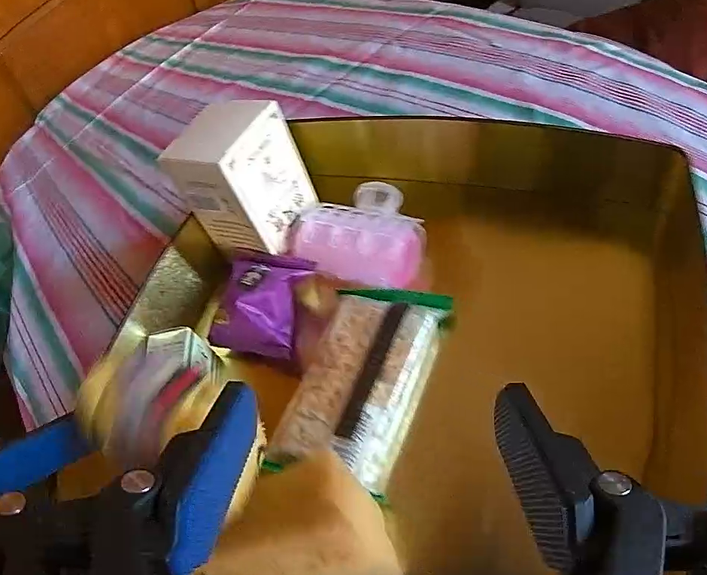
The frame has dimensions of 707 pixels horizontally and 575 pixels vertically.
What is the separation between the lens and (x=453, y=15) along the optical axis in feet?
1.402

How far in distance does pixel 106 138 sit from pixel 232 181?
0.377 meters

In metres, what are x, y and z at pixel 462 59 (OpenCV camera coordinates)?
(0.097, -0.205, 0.373)

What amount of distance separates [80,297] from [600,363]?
0.369 meters

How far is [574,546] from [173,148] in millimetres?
242

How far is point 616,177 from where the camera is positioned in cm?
22.8

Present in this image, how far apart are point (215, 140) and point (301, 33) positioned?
1.163ft

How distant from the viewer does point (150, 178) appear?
39.8cm

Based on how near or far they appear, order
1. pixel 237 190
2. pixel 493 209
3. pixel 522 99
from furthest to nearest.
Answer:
pixel 522 99 → pixel 493 209 → pixel 237 190

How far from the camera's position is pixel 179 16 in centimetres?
77.8

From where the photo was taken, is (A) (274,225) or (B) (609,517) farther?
(A) (274,225)

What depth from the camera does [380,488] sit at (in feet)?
0.636

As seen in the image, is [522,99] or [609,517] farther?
[522,99]

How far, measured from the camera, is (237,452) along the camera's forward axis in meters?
0.102

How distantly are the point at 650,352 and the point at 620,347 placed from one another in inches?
0.67

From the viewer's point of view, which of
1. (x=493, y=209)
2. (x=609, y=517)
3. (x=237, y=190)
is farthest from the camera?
(x=493, y=209)

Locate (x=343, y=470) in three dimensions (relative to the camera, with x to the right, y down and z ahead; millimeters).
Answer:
(-4, 63, 152)

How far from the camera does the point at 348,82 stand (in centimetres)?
39.6

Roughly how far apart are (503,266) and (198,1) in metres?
0.888

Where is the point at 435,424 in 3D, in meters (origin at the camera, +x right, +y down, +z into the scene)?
(0.038, 0.066, 0.212)

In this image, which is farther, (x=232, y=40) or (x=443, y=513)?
(x=232, y=40)

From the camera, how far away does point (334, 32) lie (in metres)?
0.469

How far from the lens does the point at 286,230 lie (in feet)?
0.870
